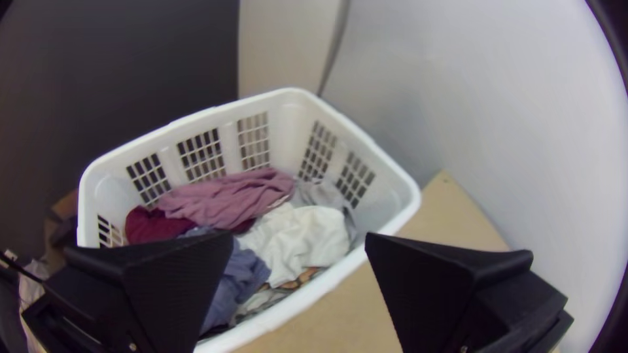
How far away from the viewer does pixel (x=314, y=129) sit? 531 millimetres.
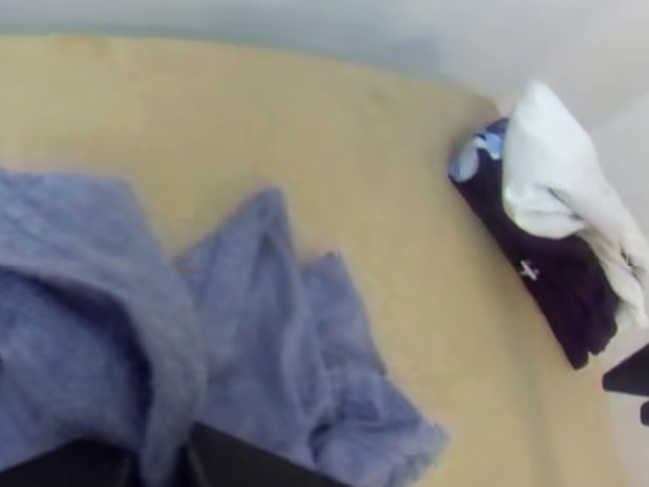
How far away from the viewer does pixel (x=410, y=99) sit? 579 millimetres.
